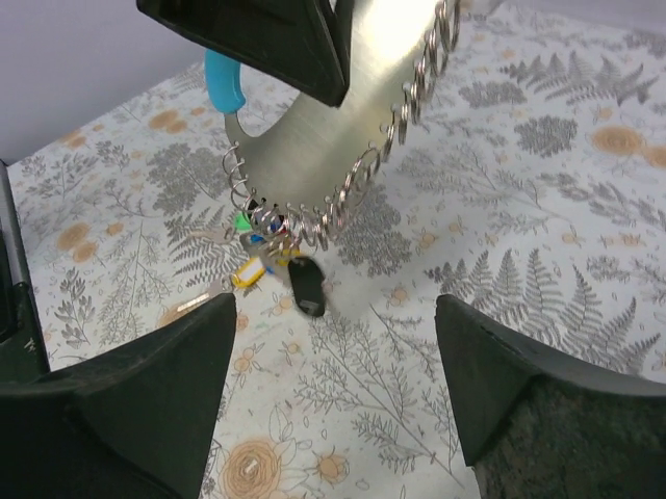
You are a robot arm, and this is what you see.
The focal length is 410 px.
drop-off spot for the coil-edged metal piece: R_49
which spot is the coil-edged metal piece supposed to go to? It should go to R_49.
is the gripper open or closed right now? The gripper is open, with a clear gap between its two dark fingers.
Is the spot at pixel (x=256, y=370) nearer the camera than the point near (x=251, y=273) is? Yes
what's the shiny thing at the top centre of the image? flat metal piece with a coiled wire edge
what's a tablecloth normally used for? covering and protecting a table
